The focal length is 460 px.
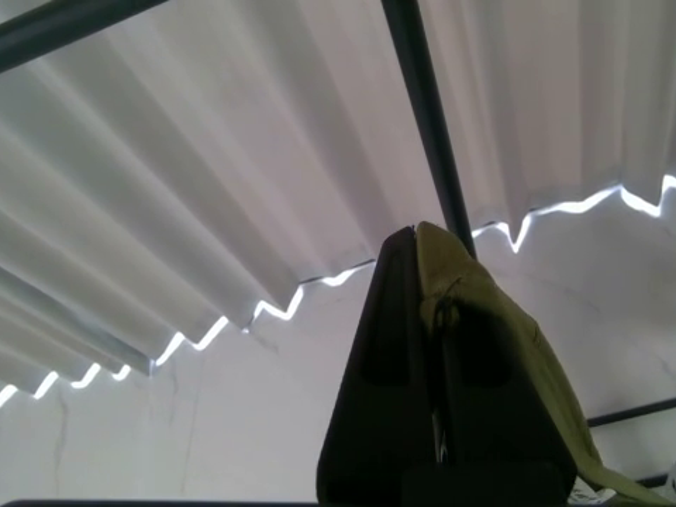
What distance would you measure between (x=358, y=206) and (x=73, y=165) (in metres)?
0.712

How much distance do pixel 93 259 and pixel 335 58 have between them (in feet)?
2.840

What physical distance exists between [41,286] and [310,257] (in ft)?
2.531

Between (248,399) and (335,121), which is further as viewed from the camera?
(248,399)

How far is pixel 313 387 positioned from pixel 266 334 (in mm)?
295

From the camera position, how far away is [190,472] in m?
1.356

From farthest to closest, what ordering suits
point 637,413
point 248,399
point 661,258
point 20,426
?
point 20,426 > point 248,399 > point 661,258 > point 637,413

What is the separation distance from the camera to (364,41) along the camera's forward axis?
1017 mm

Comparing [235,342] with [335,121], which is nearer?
[335,121]

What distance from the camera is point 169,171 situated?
1.187 metres

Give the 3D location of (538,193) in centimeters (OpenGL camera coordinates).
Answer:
(62.1, 18.5, -136.0)

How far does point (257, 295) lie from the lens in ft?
5.197

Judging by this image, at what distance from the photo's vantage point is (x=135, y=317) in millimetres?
1536

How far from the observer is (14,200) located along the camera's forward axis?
3.803ft

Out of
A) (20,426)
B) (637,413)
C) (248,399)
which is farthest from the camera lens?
(20,426)

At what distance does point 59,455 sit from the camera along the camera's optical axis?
1592 mm

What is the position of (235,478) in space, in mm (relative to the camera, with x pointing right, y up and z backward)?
(-281, -626, -1290)

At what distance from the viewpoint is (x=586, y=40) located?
1002 millimetres

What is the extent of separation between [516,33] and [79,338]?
152.1 cm

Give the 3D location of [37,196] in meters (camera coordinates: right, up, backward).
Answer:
(-0.726, 0.138, -1.165)

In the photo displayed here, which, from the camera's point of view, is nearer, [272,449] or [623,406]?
[623,406]

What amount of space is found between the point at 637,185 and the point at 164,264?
143.3 centimetres

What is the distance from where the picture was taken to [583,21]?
0.975m
